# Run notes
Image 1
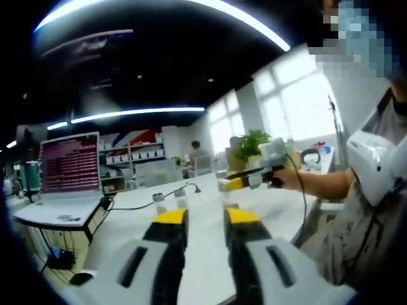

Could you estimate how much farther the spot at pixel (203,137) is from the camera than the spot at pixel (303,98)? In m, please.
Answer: 3.42
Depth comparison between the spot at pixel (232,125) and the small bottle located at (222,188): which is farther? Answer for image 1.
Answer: spot at pixel (232,125)
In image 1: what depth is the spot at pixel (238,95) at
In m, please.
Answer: 3.34
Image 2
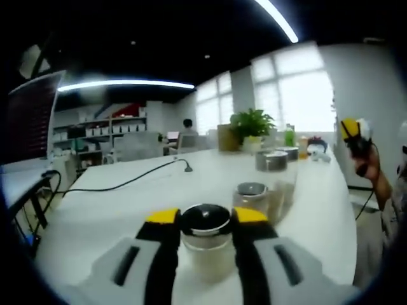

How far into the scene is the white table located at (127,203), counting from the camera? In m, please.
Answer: 0.28
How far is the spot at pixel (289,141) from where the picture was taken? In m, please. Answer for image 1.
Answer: 1.02
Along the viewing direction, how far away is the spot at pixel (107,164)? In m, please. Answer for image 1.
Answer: 3.98
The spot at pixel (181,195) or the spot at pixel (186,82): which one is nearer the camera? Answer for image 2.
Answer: spot at pixel (181,195)
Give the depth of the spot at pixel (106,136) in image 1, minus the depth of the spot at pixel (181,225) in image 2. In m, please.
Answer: 4.15
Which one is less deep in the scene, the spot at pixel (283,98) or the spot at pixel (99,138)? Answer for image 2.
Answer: spot at pixel (283,98)
